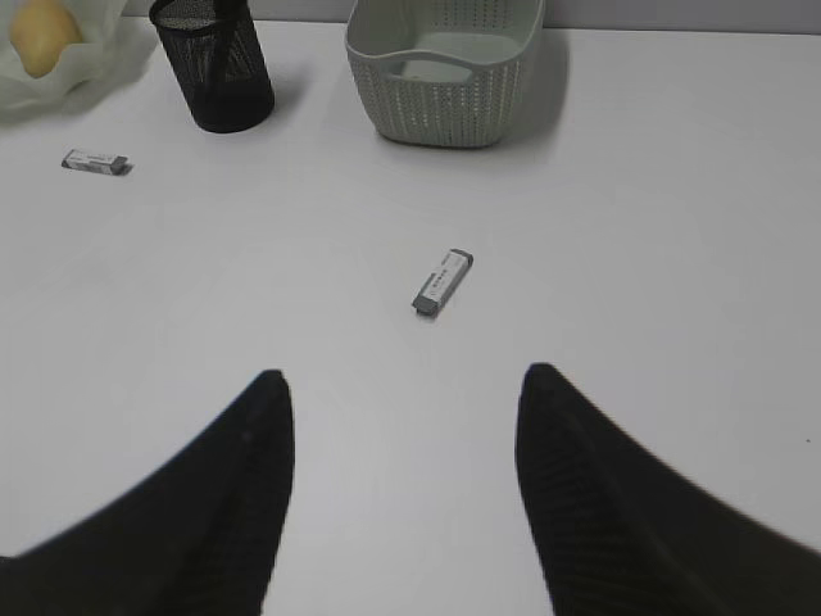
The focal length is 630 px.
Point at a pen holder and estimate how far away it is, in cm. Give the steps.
Position in the image: (214, 66)
Endpoints: (174, 72), (261, 48)
Size in pixels = √((261 − 174)² + (72 − 48)²) = 90 px
True size ≈ 7.5 cm
Distance from the camera = focal length × true size / size in pixels = 630 × 7.5 / 90 = 52.5 cm
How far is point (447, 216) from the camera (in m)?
0.482
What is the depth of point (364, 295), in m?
0.441
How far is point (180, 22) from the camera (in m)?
0.520
